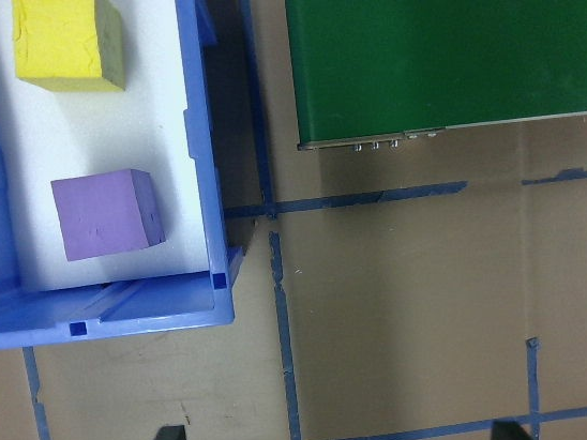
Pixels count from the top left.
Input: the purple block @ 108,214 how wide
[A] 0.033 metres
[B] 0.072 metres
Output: B
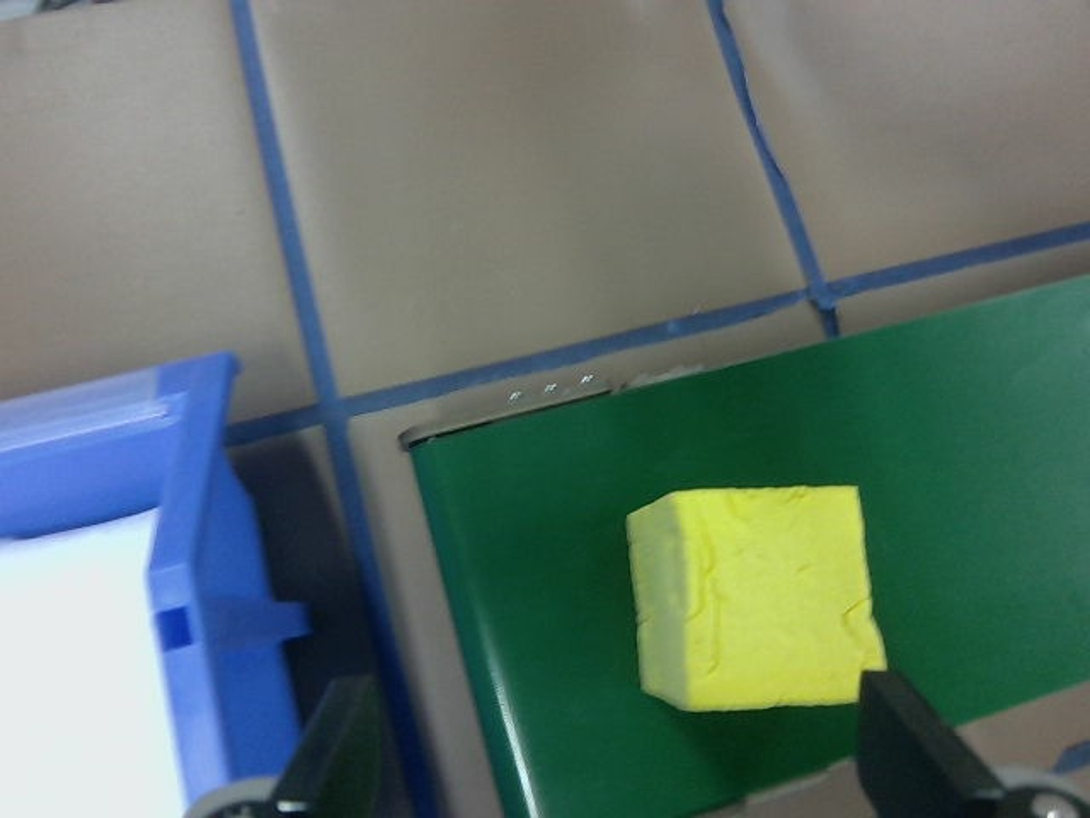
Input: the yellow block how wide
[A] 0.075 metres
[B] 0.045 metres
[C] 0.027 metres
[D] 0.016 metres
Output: A
